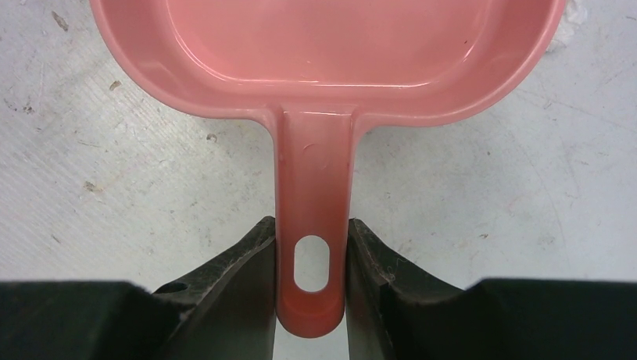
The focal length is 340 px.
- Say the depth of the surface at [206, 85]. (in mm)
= 127
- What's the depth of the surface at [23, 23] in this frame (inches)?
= 7
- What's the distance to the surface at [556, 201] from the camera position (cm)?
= 26
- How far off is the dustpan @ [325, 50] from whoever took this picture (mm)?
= 127
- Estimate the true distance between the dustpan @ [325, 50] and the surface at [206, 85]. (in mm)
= 46
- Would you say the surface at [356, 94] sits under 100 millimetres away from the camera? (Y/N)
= N
